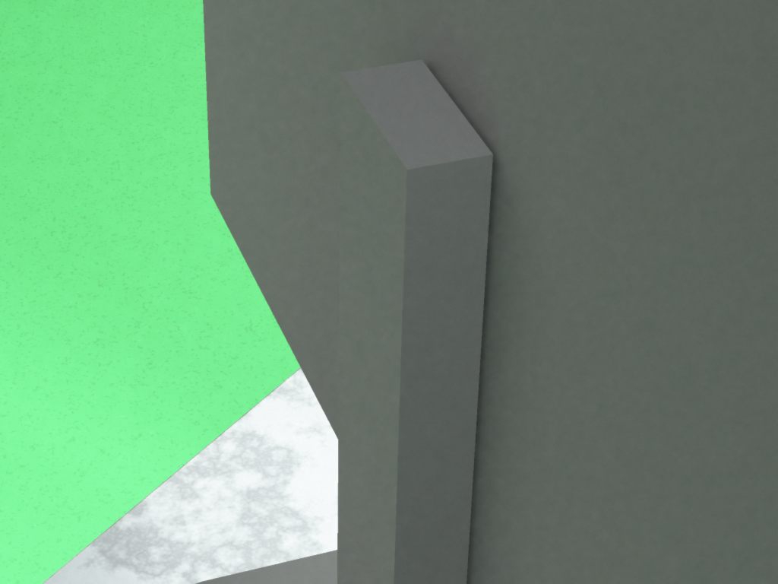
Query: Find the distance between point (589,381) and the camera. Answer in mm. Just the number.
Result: 498
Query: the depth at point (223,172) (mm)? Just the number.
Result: 855
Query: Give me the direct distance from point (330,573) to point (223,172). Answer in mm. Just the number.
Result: 189
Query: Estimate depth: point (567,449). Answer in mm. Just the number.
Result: 521
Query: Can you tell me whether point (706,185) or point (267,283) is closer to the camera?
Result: point (706,185)
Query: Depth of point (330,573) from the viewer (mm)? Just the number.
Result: 780
